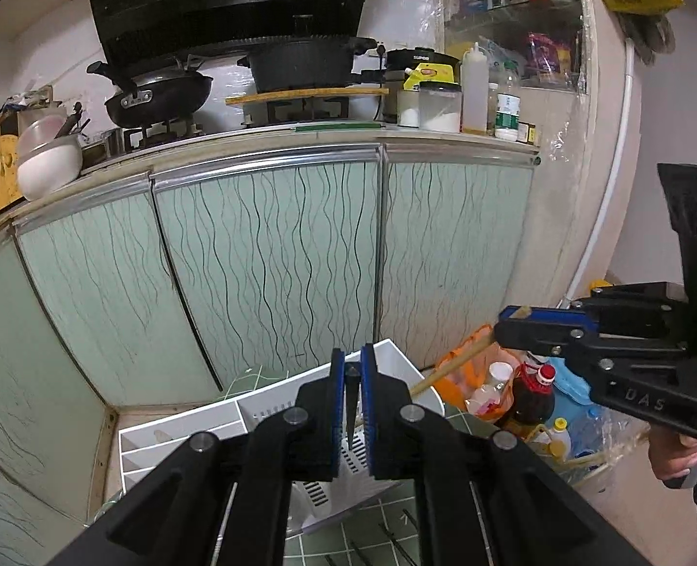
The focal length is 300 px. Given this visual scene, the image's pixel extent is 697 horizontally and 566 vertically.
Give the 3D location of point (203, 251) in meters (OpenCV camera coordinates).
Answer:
(-0.295, -0.065, 0.557)

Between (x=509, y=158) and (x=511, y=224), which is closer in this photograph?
(x=509, y=158)

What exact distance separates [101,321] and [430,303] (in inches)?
34.17

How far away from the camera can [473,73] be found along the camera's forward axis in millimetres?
556

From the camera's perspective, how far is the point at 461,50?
0.810 meters

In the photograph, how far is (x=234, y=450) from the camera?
0.220ft

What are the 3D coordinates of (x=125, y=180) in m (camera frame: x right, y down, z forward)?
(-0.428, -0.198, 0.429)

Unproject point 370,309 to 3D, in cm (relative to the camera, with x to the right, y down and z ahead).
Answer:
(5.6, 6.5, 74.2)

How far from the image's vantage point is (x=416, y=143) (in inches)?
21.40

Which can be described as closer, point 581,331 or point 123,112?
point 581,331

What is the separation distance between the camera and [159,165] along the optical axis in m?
0.448

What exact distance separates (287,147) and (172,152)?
0.740ft

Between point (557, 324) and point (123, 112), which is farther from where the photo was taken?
point (123, 112)

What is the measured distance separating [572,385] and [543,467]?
84.2 cm

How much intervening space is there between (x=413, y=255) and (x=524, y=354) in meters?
0.487

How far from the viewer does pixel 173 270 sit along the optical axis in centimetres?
55.7

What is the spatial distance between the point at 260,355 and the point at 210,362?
0.138 m

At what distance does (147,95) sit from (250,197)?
40.6 centimetres

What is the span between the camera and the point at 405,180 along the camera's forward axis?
1.882 ft

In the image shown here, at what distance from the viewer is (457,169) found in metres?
0.586

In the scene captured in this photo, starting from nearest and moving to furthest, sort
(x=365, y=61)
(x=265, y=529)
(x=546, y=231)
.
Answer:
(x=265, y=529)
(x=546, y=231)
(x=365, y=61)

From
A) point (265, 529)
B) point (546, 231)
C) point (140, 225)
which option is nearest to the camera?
point (265, 529)

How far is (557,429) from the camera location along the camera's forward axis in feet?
1.742
